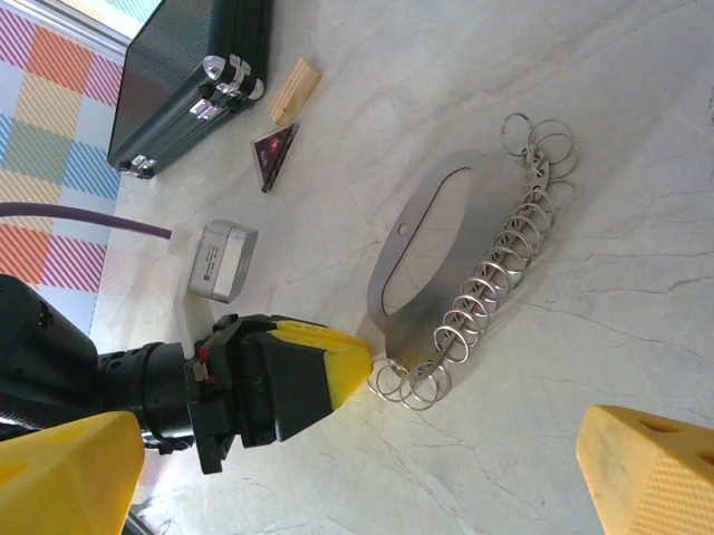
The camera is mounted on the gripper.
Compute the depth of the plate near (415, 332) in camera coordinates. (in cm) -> ~26.7 cm
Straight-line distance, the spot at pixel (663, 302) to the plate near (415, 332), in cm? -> ~12.7 cm
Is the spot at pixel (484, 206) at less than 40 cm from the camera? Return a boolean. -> True
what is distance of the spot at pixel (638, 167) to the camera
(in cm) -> ~19.9 cm
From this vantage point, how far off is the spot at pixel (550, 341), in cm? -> ~21.1 cm
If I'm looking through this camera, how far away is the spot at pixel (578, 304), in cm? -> ~20.5 cm
